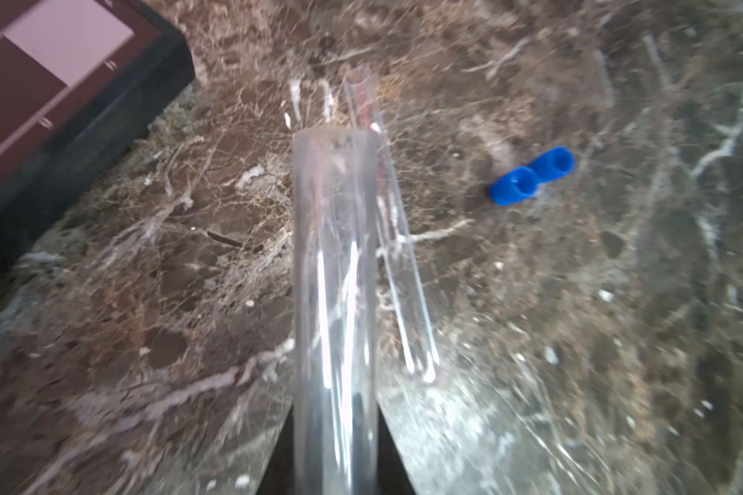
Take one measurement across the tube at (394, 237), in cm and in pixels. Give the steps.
Real size ~ 16.0 cm
Edge pixels: (356, 68), (427, 384)
Size in the image = sqrt((427 - 356)**2 + (384 - 68)**2) = 324 px
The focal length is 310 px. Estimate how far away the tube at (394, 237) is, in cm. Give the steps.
Distance = focal length * real size / size in the image = 310 * 16.0 / 324 = 15.3 cm
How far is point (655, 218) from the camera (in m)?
0.199
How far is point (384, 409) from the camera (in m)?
0.145
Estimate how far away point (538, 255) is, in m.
0.178
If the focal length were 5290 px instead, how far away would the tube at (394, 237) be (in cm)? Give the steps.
Distance = focal length * real size / size in the image = 5290 * 16.0 / 324 = 261.2 cm
